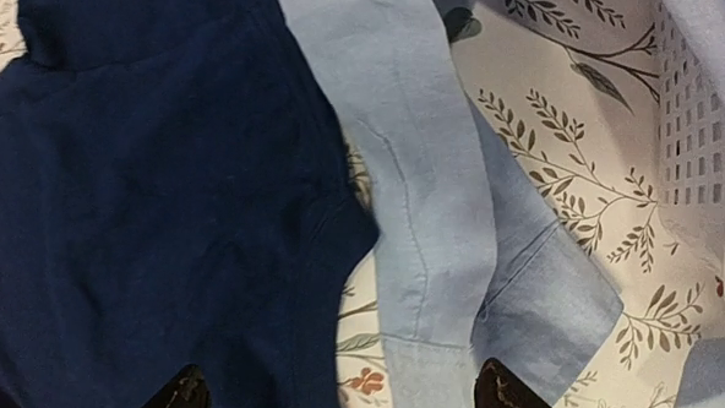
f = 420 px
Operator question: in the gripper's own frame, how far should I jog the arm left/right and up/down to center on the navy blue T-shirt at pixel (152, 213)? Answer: 10.2 centimetres left; 2.6 centimetres down
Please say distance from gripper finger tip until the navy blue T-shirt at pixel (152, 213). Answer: 16.3 centimetres
